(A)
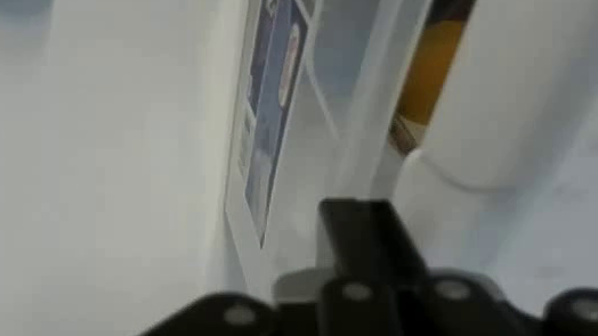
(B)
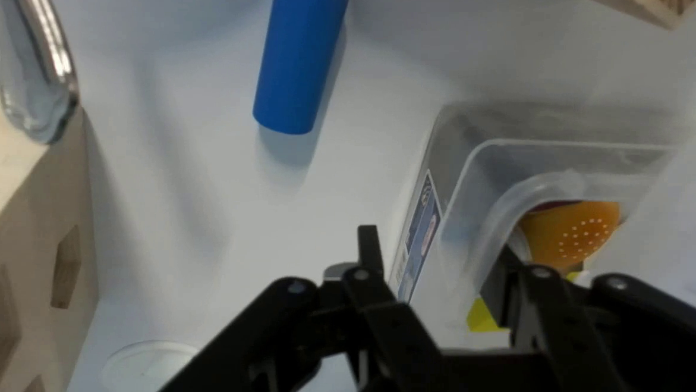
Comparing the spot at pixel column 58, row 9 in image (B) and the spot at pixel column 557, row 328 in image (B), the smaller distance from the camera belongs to the spot at pixel column 557, row 328 in image (B).
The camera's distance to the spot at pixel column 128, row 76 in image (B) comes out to twenty-one centimetres.
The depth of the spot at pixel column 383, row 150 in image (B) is twenty-five centimetres.
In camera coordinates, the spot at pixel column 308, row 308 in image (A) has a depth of thirteen centimetres.
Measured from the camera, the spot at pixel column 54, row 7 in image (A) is twenty-five centimetres away.
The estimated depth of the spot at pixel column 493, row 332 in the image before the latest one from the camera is twelve centimetres.
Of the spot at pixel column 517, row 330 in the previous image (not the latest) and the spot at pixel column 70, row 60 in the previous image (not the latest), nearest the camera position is the spot at pixel column 517, row 330 in the previous image (not the latest).
